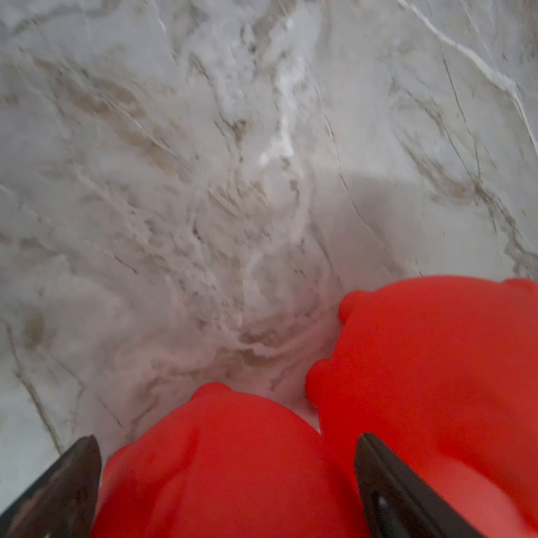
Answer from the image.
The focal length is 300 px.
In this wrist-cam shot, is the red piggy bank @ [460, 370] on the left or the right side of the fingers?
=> right
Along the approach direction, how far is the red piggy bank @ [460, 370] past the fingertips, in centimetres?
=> 2.0 cm
